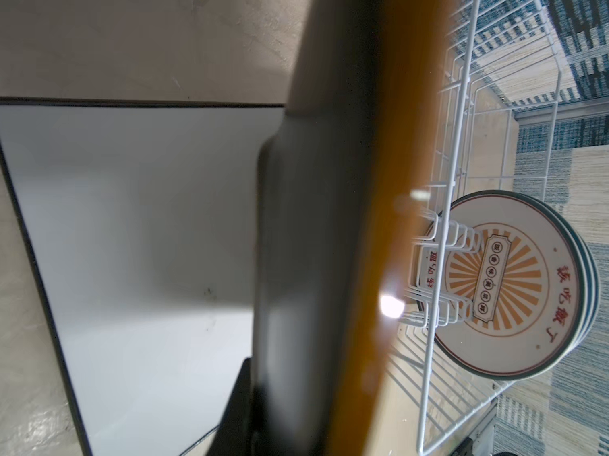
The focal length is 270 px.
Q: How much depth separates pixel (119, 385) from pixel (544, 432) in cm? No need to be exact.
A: 59
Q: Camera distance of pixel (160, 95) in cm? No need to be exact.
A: 18
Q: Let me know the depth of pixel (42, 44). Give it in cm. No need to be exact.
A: 13
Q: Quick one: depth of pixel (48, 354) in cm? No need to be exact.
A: 15
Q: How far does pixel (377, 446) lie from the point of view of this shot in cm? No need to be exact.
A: 41
